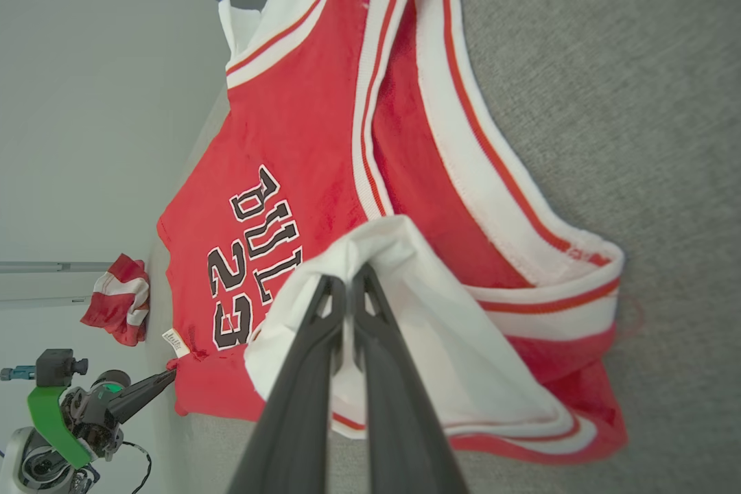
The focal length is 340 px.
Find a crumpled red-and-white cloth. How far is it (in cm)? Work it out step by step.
Location: (119, 302)
Endpoints: (110, 333), (140, 260)
Span in the image = √((140 - 110)² + (333 - 260)²) = 79 px
Physical span ≈ 13.1 cm
Depth = focal length · physical span / span in the image = 340 · 13.1 / 79 = 56.4 cm
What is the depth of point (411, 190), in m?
0.15
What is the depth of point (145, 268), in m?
0.60
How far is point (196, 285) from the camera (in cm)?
35.8
